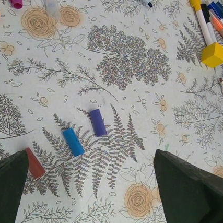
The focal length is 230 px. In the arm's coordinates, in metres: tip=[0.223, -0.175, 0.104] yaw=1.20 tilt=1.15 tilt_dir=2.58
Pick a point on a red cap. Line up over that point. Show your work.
Red cap: pixel (34, 162)
Spot straight below the gripper: (54, 165)
Offset right in the image ≈ -0.022 m
Offset up in the image ≈ 0.001 m
Image right, in the arm's axes = (cos(yaw), sin(yaw)) = (cos(1.20), sin(1.20)) = (0.362, 0.932)
Image up, in the arm's axes = (-sin(yaw), cos(yaw)) = (-0.932, 0.362)
Move = offset right × image right + offset up × image up = -0.022 × (0.362, 0.932) + 0.001 × (-0.932, 0.362) = (-0.009, -0.020) m
New position = tip + move = (0.223, -0.175) + (-0.009, -0.020) = (0.214, -0.195) m
Length of the move = √((-0.009)² + (-0.020)²) = 0.022 m
Lined up already (within 0.02 m)? 0.022 ≥ 0.02, so no
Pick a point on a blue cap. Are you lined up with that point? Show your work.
Blue cap: pixel (73, 142)
Spot straight below the gripper: (54, 165)
Offset right in the image ≈ 0.018 m
Offset up in the image ≈ 0.024 m
Image right, in the arm's axes = (cos(yaw), sin(yaw)) = (cos(1.20), sin(1.20)) = (0.362, 0.932)
Image up, in the arm's axes = (-sin(yaw), cos(yaw)) = (-0.932, 0.362)
Move = offset right × image right + offset up × image up = 0.018 × (0.362, 0.932) + 0.024 × (-0.932, 0.362) = (-0.016, 0.025) m
New position = tip + move = (0.223, -0.175) + (-0.016, 0.025) = (0.207, -0.150) m
Length of the move = √((-0.016)² + 0.025²) = 0.030 m
Lined up (within 0.02 m)? 0.030 ≥ 0.02, so no
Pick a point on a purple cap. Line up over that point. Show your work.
Purple cap: pixel (97, 122)
Spot straight below the gripper: (54, 165)
Offset right in the image ≈ 0.046 m
Offset up in the image ≈ 0.049 m
Image right, in the arm's axes = (cos(yaw), sin(yaw)) = (cos(1.20), sin(1.20)) = (0.362, 0.932)
Image up, in the arm's axes = (-sin(yaw), cos(yaw)) = (-0.932, 0.362)
Move = offset right × image right + offset up × image up = 0.046 × (0.362, 0.932) + 0.049 × (-0.932, 0.362) = (-0.029, 0.061) m
New position = tip + move = (0.223, -0.175) + (-0.029, 0.061) = (0.194, -0.114) m
Length of the move = √((-0.029)² + 0.061²) = 0.068 m
Lined up already (within 0.02 m)? 0.068 ≥ 0.02, so no
